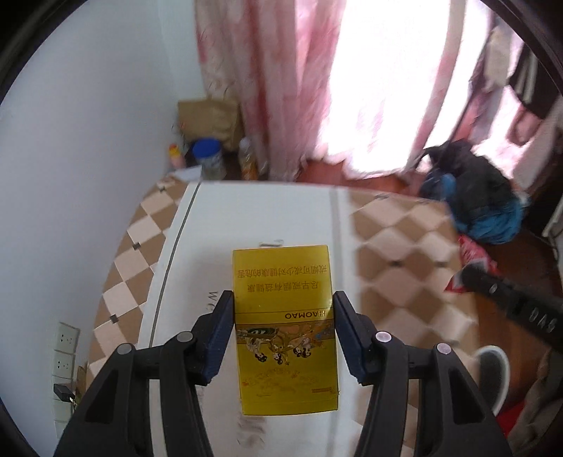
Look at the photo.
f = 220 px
- depth to the spot at (246, 364): 3.8 inches.
- line length the spot at (174, 115) to the spot at (322, 229): 36.8 inches.
- deeper of the spot at (145, 285) and the spot at (214, 79): The spot at (214, 79).
- viewer distance to the spot at (422, 175): 40.4 inches.
- the spot at (322, 229) distance to camera: 12.2 inches.
- distance from camera to the spot at (174, 115): 31.4 inches.
- the spot at (443, 181) depth estimate: 29.0 inches.
